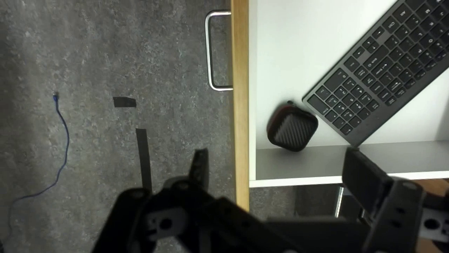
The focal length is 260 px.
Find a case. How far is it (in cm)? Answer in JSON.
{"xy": [293, 128], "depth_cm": 41.3}
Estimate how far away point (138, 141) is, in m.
1.271
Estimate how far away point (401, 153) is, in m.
0.436
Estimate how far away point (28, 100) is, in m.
1.184
